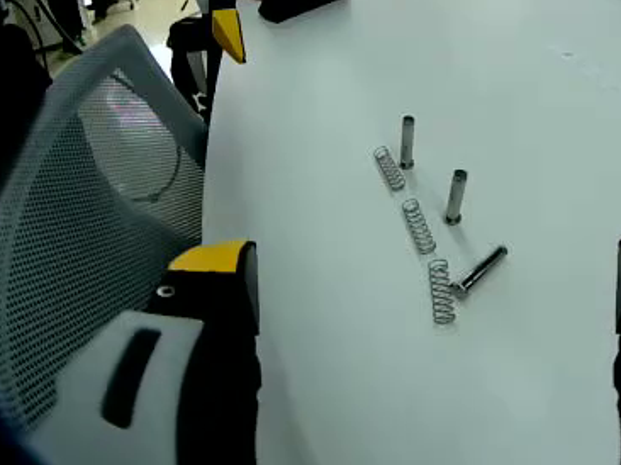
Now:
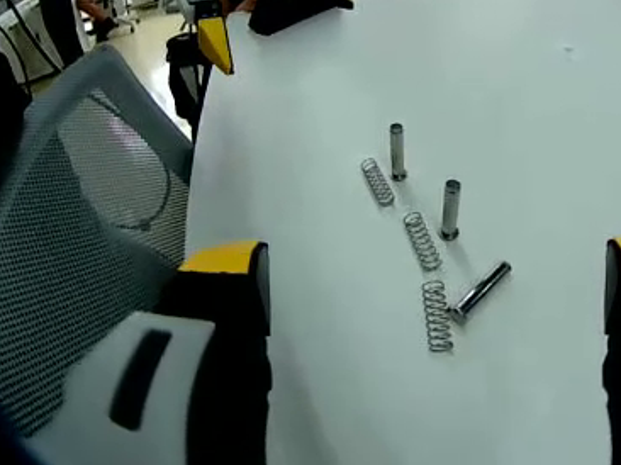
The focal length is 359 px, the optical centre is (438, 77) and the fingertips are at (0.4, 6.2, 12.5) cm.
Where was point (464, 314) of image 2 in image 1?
[465, 290]
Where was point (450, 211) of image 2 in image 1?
[456, 198]
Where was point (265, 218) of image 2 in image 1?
[278, 200]
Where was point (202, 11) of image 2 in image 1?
[216, 1]
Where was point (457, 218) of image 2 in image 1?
[461, 204]
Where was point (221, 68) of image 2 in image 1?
[233, 57]
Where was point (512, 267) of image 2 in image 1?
[508, 251]
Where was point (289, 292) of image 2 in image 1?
[298, 271]
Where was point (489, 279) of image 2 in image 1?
[487, 261]
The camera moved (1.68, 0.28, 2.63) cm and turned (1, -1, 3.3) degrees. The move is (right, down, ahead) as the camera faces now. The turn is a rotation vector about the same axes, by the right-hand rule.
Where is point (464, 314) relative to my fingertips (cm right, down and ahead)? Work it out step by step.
Match in image 1: (465, 290)
Lens distortion: too large to triangulate
Estimated depth ≈ 20.1 cm
Right of the camera ≈ 1.7 cm
Down from the camera ≈ 15.8 cm
Offset = (right, down, depth) − fingertips = (1.7, 15.8, 20.1) − (0.4, 6.2, 12.5) = (1.3, 9.6, 7.6) cm
Between the fingers? no
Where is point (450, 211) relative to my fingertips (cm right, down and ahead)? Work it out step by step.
Match in image 1: (456, 198)
Lens distortion: small
With the camera's turn undone = (456, 198) rotated by (-1, 1, -3.3) degrees = (470, 204)
Disparity in x = 470 − 450 = 20 px
Pixels from centre = 470 − 438 = 32 px
Depth = (focal length × move right − pixels from centre × move ahead) / disparity = (359 × 1.68 − 32 × 2.63) / 20 = (603.12 − 84.16) / 20 = 518.96 / 20 = 25.9 cm
Right of the camera ≈ 0.9 cm
Down from the camera ≈ 10.1 cm
Offset = (right, down, depth) − fingertips = (0.9, 10.1, 25.9) − (0.4, 6.2, 12.5) = (0.5, 3.9, 13.4) cm
Between the fingers? no
